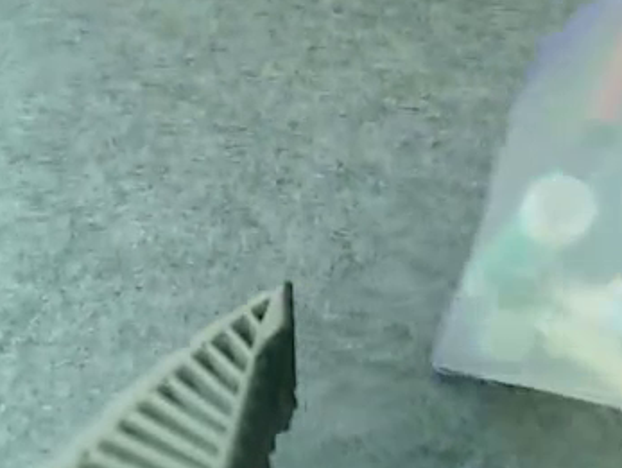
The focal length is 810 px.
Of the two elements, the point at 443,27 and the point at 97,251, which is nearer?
the point at 97,251

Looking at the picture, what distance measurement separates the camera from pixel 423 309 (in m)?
0.345

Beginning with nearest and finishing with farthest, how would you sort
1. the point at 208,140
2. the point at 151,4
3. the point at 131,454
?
the point at 131,454 < the point at 208,140 < the point at 151,4

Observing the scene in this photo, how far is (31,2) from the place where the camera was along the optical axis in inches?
16.33

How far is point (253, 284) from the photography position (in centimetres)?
34.4

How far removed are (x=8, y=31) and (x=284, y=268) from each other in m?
0.187

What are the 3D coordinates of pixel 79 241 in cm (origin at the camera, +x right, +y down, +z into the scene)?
(-9.6, 0.3, 34.7)

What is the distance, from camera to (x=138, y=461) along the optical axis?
0.090 m

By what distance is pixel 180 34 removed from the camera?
0.414 m

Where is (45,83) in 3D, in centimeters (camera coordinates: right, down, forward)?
(-12.5, -7.2, 38.8)

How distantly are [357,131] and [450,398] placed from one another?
0.138 m

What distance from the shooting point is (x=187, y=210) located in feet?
1.180

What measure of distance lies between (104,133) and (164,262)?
7.4cm

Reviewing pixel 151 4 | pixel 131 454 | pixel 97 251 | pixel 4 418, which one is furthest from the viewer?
pixel 151 4

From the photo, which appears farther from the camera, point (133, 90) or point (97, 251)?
point (133, 90)

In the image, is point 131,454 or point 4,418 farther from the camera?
point 4,418

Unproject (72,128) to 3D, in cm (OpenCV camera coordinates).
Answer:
(-10.9, -4.9, 37.6)

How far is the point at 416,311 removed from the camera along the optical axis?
344 mm

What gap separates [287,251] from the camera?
35.4cm

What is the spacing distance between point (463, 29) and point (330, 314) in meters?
0.193

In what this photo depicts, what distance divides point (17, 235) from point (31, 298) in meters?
0.030

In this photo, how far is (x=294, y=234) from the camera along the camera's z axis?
35.9 cm

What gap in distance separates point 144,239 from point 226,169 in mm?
50
